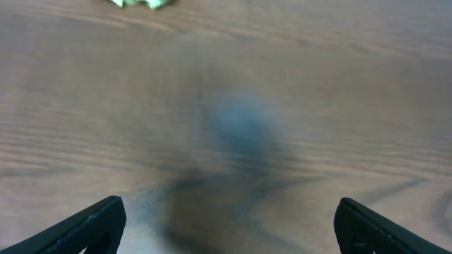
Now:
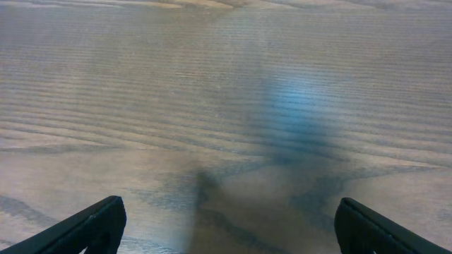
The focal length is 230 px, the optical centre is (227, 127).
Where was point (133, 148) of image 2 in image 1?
[82, 170]
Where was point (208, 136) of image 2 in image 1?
[155, 156]
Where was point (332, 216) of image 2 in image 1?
[256, 220]
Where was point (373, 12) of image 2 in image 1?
[295, 46]
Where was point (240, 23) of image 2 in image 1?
[184, 48]
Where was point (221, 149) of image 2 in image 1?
[167, 168]
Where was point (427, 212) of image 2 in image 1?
[321, 210]
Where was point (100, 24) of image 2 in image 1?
[37, 36]
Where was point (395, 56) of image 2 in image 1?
[309, 86]
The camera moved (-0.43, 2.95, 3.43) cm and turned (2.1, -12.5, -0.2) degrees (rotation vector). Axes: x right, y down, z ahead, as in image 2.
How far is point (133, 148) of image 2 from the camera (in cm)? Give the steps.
In image 1: (82, 170)
Lens distortion: small
Without the rotation = (82, 170) rotated by (-2.1, 12.5, 0.2) degrees = (144, 174)
Shift in y = 174 − 148 = 26 px
Pixels from centre = 174 − 127 = 47 px
Depth = (focal length × move down − pixels from centre × move ahead) ÷ shift = (230 × 2.95 − 47 × 3.43) ÷ 26 = (678.5 − 161.21) ÷ 26 = 517.29 ÷ 26 = 19.9 cm
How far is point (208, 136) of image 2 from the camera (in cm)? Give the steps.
In image 1: (155, 156)
Lens distortion: small
Without the rotation = (155, 156) rotated by (-2.1, 12.5, 0.2) degrees = (207, 163)
Shift in y = 163 − 136 = 27 px
Pixels from centre = 163 − 127 = 36 px
Depth = (focal length × move down − pixels from centre × move ahead) ÷ shift = (230 × 2.95 − 36 × 3.43) ÷ 27 = (678.5 − 123.48) ÷ 27 = 555.02 ÷ 27 = 20.6 cm
